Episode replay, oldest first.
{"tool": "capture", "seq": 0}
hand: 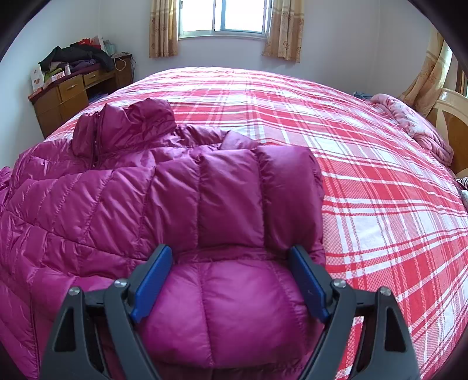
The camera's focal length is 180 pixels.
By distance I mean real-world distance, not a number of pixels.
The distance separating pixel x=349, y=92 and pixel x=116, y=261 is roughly 232.3 cm.
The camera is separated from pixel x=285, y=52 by 119.7 cm.
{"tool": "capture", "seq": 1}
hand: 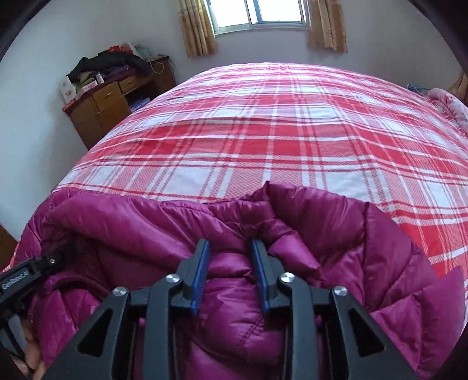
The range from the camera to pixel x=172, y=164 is 20.8 cm.
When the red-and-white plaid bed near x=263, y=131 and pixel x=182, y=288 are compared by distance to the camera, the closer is pixel x=182, y=288.
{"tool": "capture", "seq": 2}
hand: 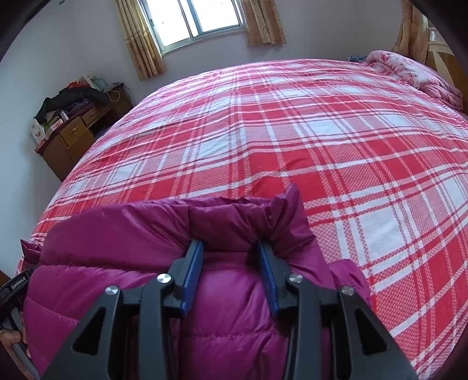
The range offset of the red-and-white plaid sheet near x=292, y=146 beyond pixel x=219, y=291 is 9.7 cm.
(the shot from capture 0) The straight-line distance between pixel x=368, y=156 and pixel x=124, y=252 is 37.5 cm.
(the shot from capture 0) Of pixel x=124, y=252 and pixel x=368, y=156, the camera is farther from pixel x=368, y=156.
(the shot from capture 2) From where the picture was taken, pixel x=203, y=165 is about 21.4 cm away.
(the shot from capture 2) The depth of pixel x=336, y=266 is 9.7 cm.
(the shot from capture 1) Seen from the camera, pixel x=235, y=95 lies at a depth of 35.9 cm.
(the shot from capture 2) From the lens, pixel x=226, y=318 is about 8.2 cm away.
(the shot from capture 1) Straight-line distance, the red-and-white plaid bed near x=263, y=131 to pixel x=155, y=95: 185.9 cm.
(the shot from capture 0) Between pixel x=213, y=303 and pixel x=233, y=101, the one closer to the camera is pixel x=213, y=303.
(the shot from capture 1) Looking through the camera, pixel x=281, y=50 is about 119.9 cm away.
